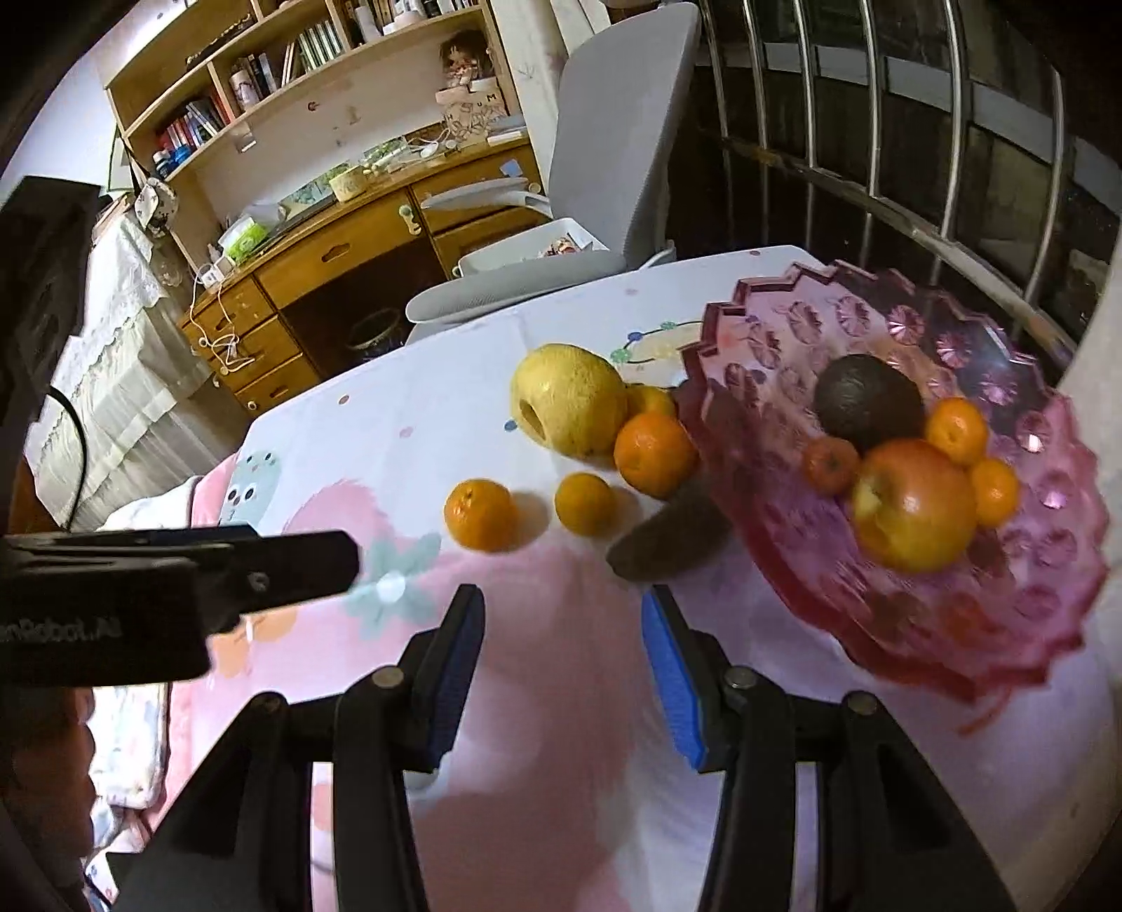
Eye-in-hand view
| the yellow pear at <568, 398> width, estimated | 67 mm |
| sensor-to-grey office chair at <603, 183> distance | 519 mm |
| more remote of the red apple at <911, 504> and the dark avocado at <866, 402> | the dark avocado |
| viewer distance to the blackened banana at <659, 537> | 203 mm |
